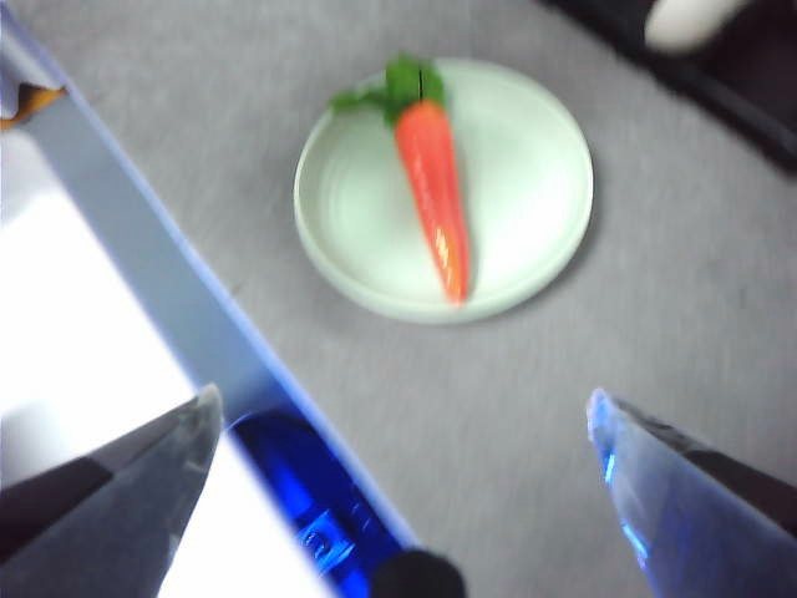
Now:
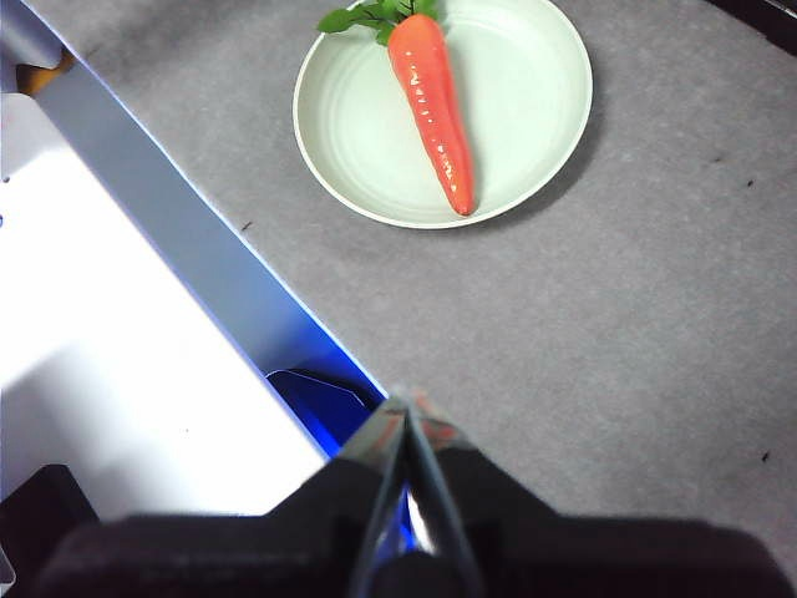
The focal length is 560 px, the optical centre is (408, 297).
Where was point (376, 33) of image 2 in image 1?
[385, 114]
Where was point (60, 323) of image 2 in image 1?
[28, 376]
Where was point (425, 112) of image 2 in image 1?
[426, 197]
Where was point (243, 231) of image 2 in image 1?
[233, 294]
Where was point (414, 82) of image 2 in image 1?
[418, 167]
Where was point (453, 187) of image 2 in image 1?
[448, 273]
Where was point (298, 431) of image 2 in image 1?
[268, 515]
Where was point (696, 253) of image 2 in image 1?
[686, 360]
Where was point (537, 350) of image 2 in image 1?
[523, 447]
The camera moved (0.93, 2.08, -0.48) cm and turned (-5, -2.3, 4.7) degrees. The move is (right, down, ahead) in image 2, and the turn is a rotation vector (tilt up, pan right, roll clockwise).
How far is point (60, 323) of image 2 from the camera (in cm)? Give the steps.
Same point in image 1: (28, 376)
Lens distortion: small
Without the rotation = (28, 376) rotated by (5, 2.3, -4.7) degrees = (69, 354)
Disparity in y = 354 - 323 = 31 px
Pixels from centre = 354 - 297 = 57 px
Depth = (focal length · move down - pixels from centre · move ahead) / disparity = (560 · 2.08 - 57 · (-0.48)) / 31 = (1164.8 - (-27.36)) / 31 = 1192.16 / 31 = 38.5 cm
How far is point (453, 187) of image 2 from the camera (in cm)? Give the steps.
Same point in image 1: (448, 273)
Lens distortion: small
Without the rotation = (448, 273) rotated by (5, 2.3, -4.7) degrees = (467, 219)
Disparity in y = 219 - 187 = 32 px
Pixels from centre = 219 - 297 = -78 px
Depth = (focal length · move down - pixels from centre · move ahead) / disparity = (560 · 2.08 - (-78) · (-0.48)) / 32 = (1164.8 - 37.44) / 32 = 1127.36 / 32 = 35.2 cm
